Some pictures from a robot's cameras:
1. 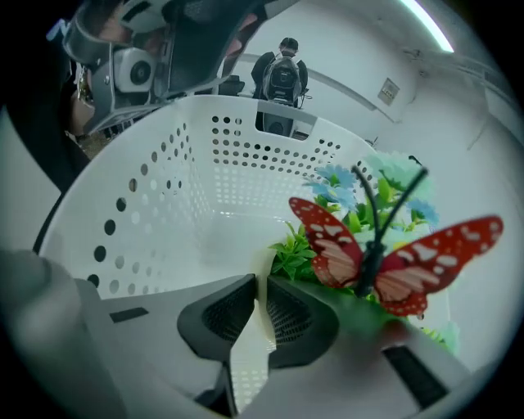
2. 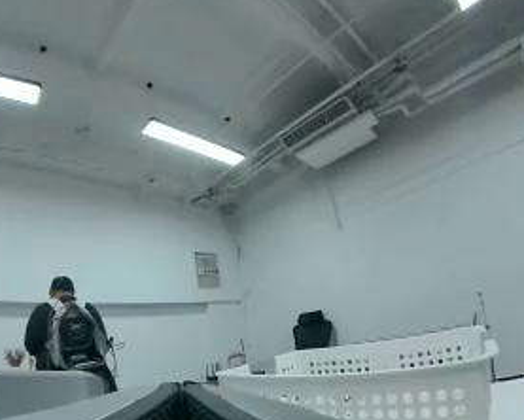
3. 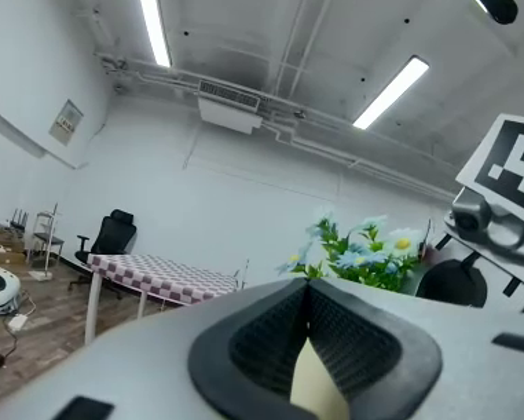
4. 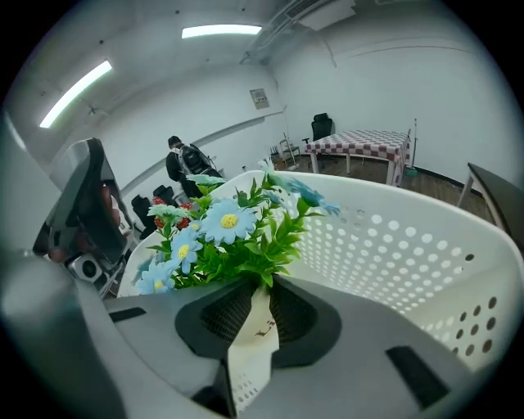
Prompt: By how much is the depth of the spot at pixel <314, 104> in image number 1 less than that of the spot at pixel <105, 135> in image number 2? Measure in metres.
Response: 0.94 meters

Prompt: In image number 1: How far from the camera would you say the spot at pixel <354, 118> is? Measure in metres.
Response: about 2.10 meters

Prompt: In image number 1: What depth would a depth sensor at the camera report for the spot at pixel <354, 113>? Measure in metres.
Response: about 1.99 meters

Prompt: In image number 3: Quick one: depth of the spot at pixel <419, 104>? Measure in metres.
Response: about 2.49 meters

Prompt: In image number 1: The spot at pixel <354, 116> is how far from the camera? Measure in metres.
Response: about 2.04 meters

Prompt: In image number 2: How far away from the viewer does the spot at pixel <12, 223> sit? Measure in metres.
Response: about 2.33 meters

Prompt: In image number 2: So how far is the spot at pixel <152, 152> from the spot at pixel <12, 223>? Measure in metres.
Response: about 1.95 meters

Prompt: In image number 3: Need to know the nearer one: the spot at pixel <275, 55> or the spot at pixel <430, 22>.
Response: the spot at pixel <430, 22>

